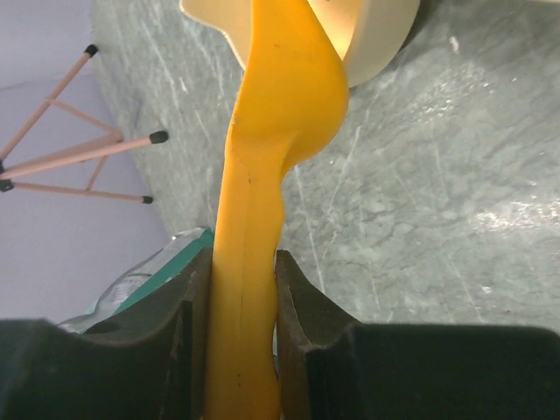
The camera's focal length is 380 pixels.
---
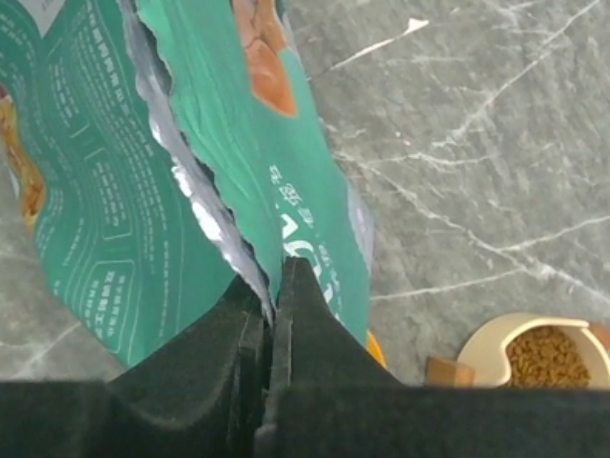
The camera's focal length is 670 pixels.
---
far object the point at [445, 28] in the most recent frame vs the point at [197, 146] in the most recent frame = point at [445, 28] in the most recent frame
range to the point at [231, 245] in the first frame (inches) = 4.9
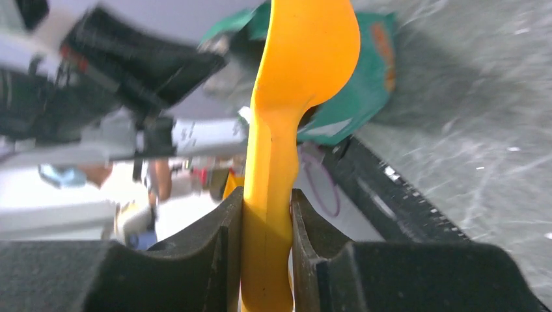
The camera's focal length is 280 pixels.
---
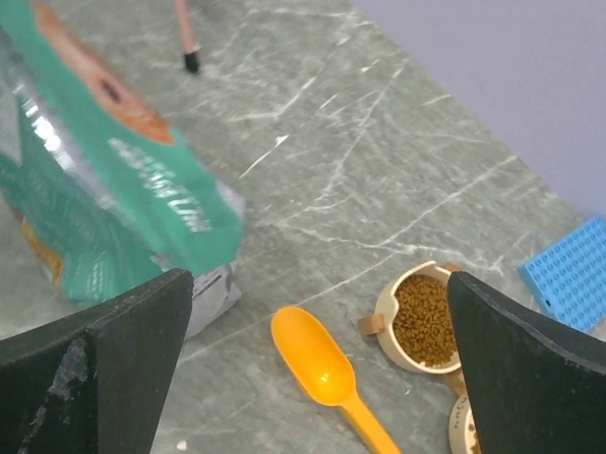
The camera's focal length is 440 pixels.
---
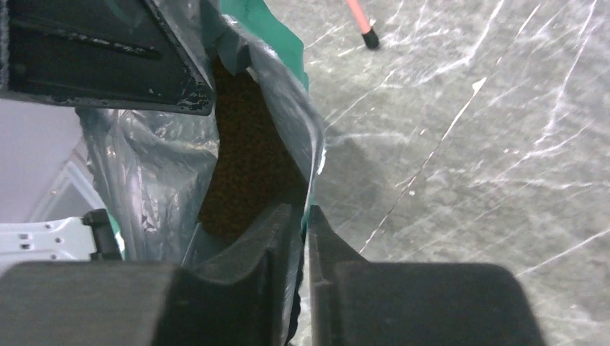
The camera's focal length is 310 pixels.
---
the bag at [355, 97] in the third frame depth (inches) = 13.3
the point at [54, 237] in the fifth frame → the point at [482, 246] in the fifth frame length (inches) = 18.7
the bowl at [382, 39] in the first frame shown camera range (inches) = 7.0
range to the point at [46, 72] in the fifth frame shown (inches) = 4.1
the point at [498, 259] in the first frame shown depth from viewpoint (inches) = 8.5
